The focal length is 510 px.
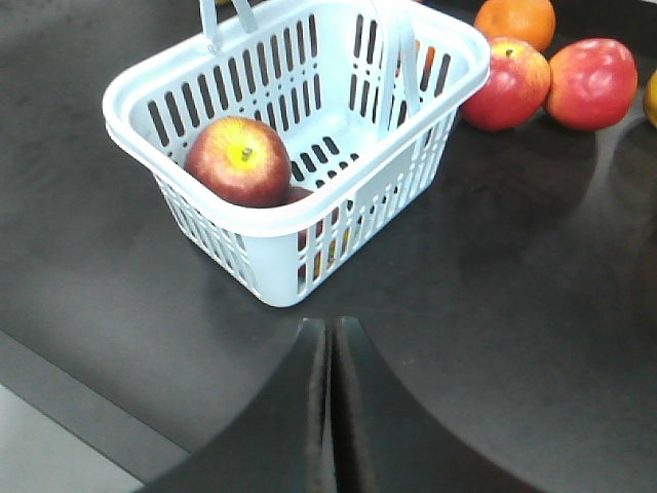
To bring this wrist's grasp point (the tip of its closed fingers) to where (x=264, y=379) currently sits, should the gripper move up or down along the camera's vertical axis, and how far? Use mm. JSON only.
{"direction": "down", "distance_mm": 77}

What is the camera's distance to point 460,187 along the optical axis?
50.4 cm

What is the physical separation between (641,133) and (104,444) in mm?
591

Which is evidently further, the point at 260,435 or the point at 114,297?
the point at 114,297

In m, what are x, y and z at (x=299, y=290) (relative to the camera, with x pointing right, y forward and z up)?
(-0.022, 0.404, -0.041)

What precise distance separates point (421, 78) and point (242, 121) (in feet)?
0.615

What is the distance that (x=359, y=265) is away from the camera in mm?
445

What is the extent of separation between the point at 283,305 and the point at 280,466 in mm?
345

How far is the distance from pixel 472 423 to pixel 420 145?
207 millimetres

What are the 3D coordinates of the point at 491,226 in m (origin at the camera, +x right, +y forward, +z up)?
(0.154, 0.476, 0.012)

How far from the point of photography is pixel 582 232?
0.475 m

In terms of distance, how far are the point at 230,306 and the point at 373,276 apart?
0.406 feet

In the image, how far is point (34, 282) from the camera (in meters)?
0.429

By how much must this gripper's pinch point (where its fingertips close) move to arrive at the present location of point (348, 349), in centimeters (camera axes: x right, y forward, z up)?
(0.4, -2.1, 0.8)

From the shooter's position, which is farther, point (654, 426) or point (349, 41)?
point (349, 41)

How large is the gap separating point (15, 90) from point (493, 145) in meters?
0.567

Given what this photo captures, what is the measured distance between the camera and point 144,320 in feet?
1.354

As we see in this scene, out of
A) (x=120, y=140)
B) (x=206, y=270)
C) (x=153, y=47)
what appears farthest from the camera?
(x=153, y=47)

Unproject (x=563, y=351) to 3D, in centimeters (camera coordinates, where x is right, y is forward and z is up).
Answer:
(18.4, 39.9, -8.8)

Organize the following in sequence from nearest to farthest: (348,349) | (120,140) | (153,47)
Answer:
(348,349)
(120,140)
(153,47)

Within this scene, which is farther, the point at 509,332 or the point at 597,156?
the point at 597,156

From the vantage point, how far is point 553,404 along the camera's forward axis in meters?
0.373

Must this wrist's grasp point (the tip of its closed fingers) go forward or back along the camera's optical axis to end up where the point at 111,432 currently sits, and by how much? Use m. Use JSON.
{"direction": "forward", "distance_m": 0.215}

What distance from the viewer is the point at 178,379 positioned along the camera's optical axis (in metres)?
0.386

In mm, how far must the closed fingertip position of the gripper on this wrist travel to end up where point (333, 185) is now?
192

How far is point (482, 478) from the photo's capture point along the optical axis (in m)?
0.061

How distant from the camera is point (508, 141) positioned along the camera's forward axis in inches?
21.63
